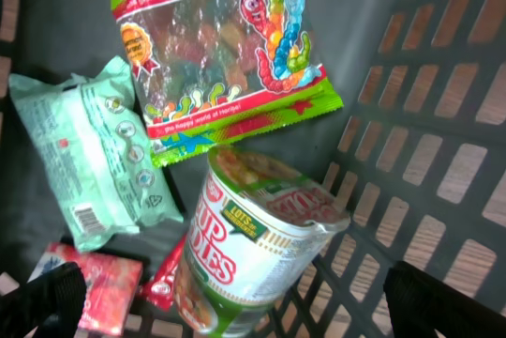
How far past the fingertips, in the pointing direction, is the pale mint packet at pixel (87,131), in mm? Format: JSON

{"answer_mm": 117}

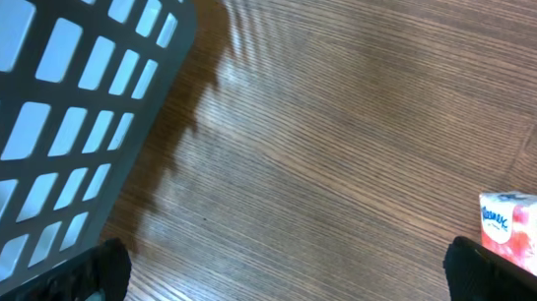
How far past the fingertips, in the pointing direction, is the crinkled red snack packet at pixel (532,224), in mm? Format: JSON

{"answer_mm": 57}

